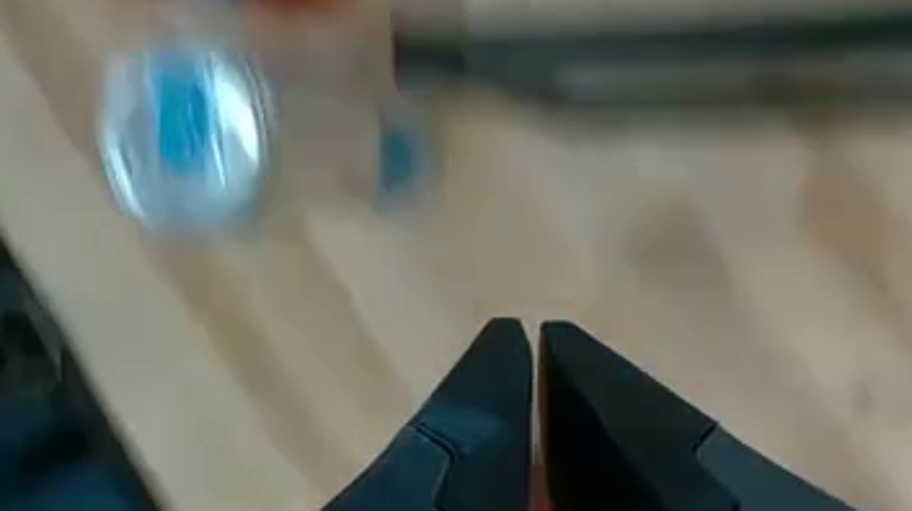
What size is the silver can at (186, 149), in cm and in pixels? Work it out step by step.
True size ≈ 4.9 cm
Edge pixels: (186, 42), (186, 230)
Size in the image = 230 − 42 = 188 px
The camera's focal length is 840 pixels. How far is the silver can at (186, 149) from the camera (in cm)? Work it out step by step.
Distance = focal length × true size ÷ size in the image = 840 × 4.9 ÷ 188 = 21.9 cm
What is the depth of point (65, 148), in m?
0.396
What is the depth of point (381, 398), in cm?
35.2
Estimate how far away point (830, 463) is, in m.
0.300
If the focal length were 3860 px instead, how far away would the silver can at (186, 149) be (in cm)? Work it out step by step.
Distance = focal length × true size ÷ size in the image = 3860 × 4.9 ÷ 188 = 100.6 cm
